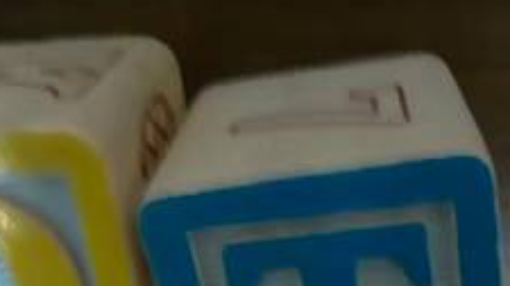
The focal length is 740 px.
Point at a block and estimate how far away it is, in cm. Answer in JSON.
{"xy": [320, 216], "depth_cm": 6.0}
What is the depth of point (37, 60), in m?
0.077
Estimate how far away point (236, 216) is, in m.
0.060
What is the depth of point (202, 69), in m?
0.087
